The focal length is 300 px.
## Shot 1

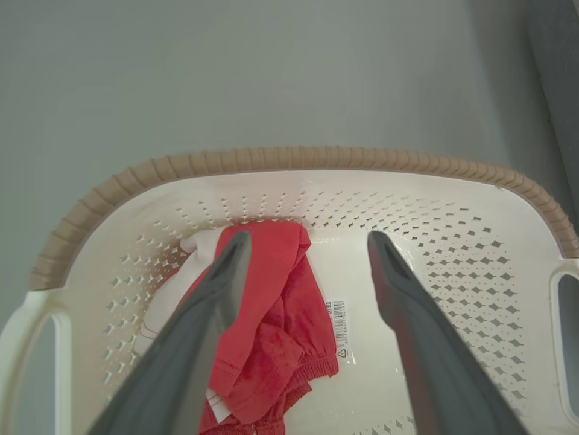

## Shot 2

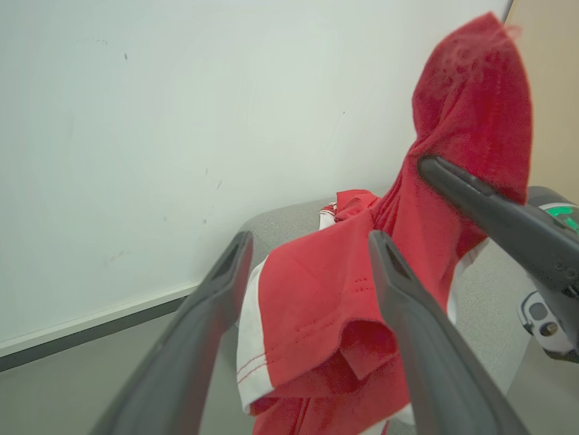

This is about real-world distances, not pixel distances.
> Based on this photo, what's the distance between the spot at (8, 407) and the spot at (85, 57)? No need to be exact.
62 cm
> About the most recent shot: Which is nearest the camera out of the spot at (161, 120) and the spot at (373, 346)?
the spot at (373, 346)
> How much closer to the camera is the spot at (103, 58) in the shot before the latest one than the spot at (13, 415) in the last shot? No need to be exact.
22 cm
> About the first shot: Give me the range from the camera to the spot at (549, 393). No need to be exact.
16 cm
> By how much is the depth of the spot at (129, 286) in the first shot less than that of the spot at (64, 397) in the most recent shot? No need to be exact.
37 cm
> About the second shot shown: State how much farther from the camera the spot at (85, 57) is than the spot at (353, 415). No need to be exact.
32 cm
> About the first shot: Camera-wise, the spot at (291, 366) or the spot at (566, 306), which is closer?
the spot at (291, 366)
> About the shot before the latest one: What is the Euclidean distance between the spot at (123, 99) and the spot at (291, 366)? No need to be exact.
28 cm
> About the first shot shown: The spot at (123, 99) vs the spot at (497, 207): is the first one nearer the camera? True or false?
false
